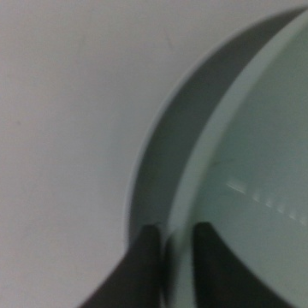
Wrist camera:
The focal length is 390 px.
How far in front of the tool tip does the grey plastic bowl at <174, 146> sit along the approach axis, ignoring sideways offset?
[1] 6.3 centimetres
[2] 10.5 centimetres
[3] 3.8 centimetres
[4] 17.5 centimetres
[1]
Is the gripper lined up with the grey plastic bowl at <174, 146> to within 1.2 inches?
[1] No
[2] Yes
[2]
